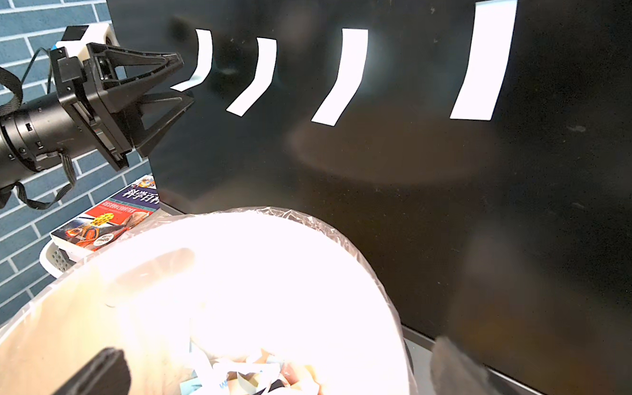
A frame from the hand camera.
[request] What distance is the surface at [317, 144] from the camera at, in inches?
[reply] about 11.6 in
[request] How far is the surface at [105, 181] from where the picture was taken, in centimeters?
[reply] about 71.1 cm
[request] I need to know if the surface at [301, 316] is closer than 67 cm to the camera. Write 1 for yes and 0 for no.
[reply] 1
